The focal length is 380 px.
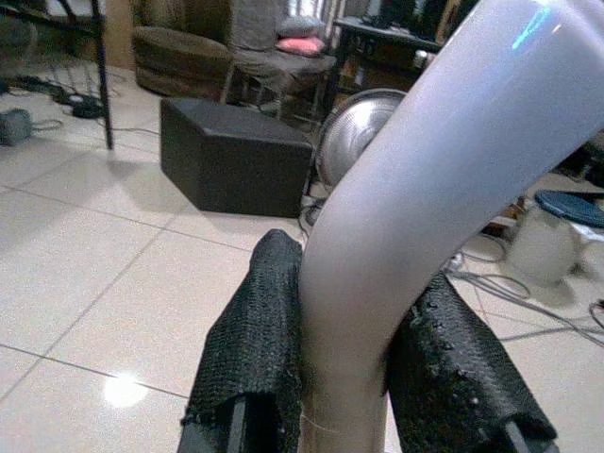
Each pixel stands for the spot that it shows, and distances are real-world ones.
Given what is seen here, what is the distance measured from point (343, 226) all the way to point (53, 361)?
2.926ft

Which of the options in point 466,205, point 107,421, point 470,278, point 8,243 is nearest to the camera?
point 466,205

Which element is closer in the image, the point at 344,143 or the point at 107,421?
the point at 107,421

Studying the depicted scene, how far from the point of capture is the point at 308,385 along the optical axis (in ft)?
0.255

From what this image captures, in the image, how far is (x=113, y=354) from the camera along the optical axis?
785mm

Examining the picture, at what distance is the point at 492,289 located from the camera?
120.9cm

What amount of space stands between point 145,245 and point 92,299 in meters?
0.223

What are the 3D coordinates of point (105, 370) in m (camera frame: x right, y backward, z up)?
(-0.392, -0.754, -0.293)

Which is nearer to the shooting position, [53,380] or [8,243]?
[53,380]

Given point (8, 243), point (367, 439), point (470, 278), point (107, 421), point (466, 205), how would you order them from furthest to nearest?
1. point (470, 278)
2. point (8, 243)
3. point (107, 421)
4. point (367, 439)
5. point (466, 205)

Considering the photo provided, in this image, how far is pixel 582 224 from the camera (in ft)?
3.817

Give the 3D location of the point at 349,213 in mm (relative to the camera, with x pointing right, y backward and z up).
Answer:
(8, -63, 2)

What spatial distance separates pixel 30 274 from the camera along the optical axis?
35.81 inches

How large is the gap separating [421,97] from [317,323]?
42mm

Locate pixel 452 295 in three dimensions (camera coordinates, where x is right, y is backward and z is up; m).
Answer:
(0.027, -0.068, -0.013)

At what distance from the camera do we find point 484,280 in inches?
48.88

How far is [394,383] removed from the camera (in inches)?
2.75

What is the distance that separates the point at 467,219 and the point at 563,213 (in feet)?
4.440

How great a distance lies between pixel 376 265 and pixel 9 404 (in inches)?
34.14

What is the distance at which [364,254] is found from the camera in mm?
61

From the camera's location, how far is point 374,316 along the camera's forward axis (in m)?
0.064

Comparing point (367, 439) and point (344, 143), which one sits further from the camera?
point (344, 143)

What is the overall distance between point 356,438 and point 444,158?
6.4 centimetres
